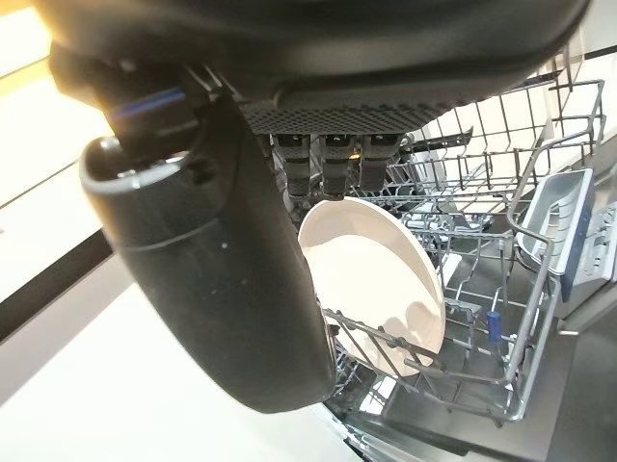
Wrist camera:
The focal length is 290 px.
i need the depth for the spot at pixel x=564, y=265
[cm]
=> 27.1
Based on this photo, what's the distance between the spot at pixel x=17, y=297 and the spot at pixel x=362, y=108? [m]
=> 0.310
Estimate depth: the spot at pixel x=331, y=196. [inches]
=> 7.4
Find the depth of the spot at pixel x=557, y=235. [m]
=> 0.317
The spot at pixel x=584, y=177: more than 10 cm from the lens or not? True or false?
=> True.
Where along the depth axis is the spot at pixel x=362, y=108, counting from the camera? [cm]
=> 6.4
